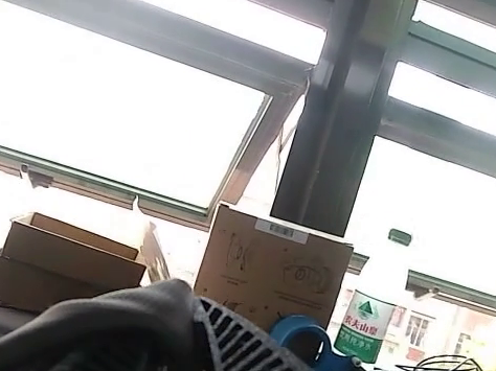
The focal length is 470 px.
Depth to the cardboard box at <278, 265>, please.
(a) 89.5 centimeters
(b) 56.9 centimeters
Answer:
(b) 56.9 centimeters
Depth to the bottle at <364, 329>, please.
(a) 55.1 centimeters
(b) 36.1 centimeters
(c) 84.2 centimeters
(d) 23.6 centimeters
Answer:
(a) 55.1 centimeters
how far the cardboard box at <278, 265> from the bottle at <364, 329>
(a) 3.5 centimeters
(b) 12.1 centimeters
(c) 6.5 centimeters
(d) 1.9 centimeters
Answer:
(b) 12.1 centimeters
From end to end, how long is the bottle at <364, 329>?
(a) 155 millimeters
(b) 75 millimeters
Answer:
(a) 155 millimeters
